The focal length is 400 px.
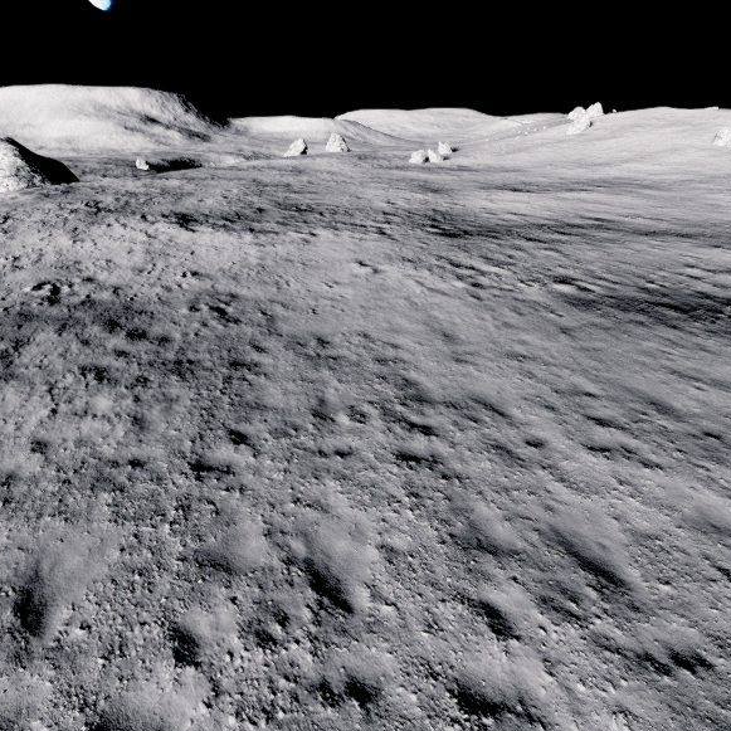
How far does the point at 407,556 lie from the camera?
637cm

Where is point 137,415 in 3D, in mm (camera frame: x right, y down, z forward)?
(-5322, 1170, 9234)

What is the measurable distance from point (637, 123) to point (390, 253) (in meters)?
74.9

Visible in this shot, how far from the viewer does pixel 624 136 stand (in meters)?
67.2

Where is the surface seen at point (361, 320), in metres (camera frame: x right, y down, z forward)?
(-0.15, -1.62, 14.34)

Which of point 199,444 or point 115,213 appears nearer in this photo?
point 199,444

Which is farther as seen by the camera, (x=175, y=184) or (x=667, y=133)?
(x=667, y=133)

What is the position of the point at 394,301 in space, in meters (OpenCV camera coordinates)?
(1.13, -2.56, 16.03)

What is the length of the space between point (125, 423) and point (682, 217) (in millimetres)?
41511

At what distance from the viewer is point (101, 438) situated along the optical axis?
27.9 ft

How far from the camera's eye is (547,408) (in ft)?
32.7

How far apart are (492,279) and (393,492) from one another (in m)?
13.9

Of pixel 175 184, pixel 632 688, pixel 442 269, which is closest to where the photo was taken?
pixel 632 688

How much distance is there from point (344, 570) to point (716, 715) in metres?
4.64

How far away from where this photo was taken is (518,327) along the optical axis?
554 inches

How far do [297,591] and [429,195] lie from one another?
1702 inches

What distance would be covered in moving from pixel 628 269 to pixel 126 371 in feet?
73.7

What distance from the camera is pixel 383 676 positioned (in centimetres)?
496

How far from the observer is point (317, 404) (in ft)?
32.2

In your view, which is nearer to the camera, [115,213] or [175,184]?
[115,213]

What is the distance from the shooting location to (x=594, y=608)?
228 inches

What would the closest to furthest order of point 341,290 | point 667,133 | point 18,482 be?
point 18,482 < point 341,290 < point 667,133

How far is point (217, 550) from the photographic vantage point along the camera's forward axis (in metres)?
6.34
